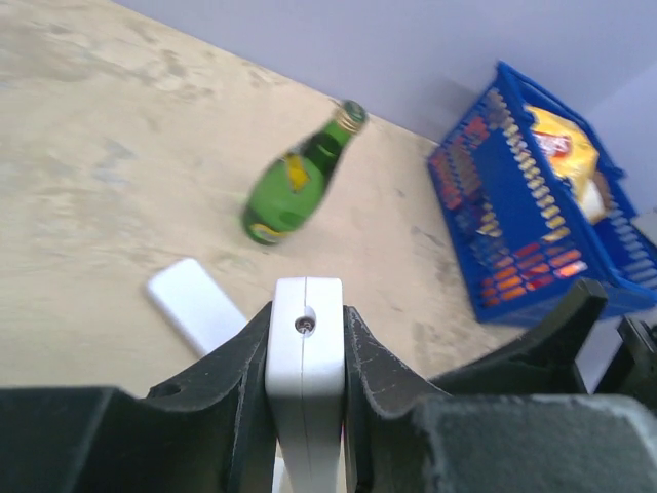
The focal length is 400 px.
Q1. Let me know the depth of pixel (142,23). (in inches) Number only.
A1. 20.5

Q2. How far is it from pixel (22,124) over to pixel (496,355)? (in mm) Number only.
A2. 443

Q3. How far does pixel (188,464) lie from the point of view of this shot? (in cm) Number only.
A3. 5.3

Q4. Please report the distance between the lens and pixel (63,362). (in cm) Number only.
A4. 29.5

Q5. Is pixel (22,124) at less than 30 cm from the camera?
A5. no

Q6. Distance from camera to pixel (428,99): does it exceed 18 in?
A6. yes

